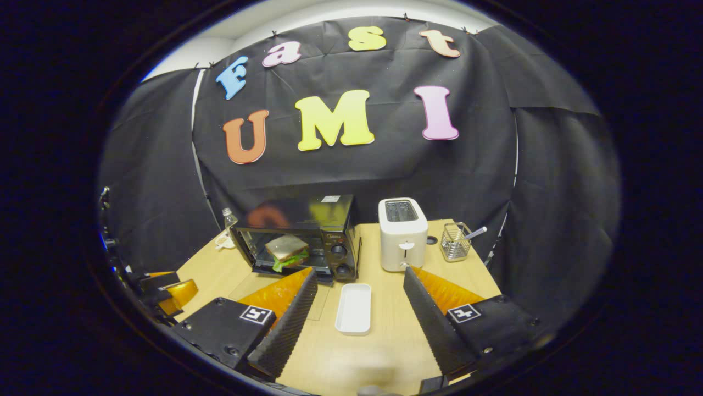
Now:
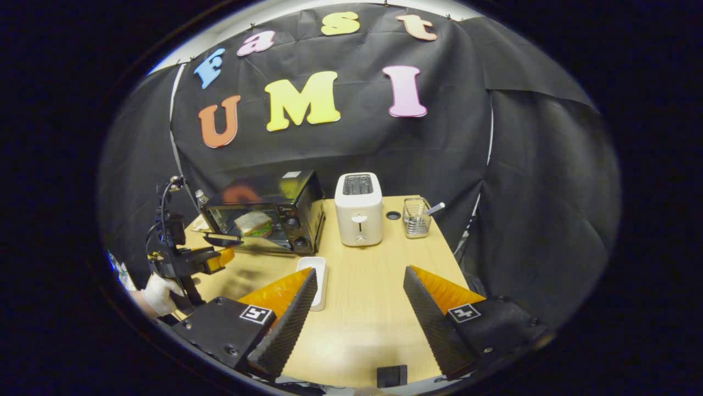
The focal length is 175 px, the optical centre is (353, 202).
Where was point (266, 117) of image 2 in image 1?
[297, 136]
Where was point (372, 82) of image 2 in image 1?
[404, 102]
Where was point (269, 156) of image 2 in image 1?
[300, 176]
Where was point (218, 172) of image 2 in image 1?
[244, 191]
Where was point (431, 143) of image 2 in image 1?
[462, 166]
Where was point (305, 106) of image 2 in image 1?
[338, 126]
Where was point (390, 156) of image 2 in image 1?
[424, 179]
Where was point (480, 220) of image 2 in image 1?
[507, 239]
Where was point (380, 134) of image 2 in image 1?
[414, 157]
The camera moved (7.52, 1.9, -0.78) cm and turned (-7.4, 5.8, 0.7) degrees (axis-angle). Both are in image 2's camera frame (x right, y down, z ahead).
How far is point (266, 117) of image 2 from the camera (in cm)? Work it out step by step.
Same point in image 1: (297, 136)
Lens distortion: too large to triangulate
Estimated depth ≈ 67.0 cm
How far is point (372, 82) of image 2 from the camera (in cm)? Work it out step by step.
Same point in image 1: (404, 102)
Lens distortion: too large to triangulate
Estimated depth ≈ 57.9 cm
